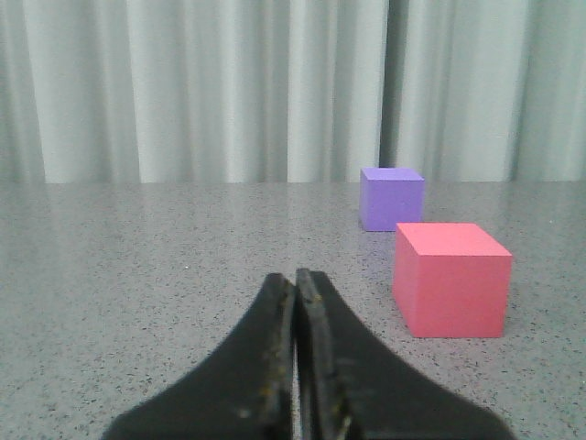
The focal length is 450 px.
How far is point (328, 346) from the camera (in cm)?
7.6
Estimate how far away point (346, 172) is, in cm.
73.5
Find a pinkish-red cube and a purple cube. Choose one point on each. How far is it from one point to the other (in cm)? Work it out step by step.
Pinkish-red cube: at (450, 279), depth ≈ 29.0 cm
Purple cube: at (391, 198), depth ≈ 48.4 cm
Gap in the image plane ≈ 5.2 cm
Depth gap = 48.4 − 29.0 = 19.4 cm
Straight-line distance = √(gap in the image plane² + depth gap²) = √(5.2² + 19.4²) = 20.1 cm
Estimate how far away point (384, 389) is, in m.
0.06
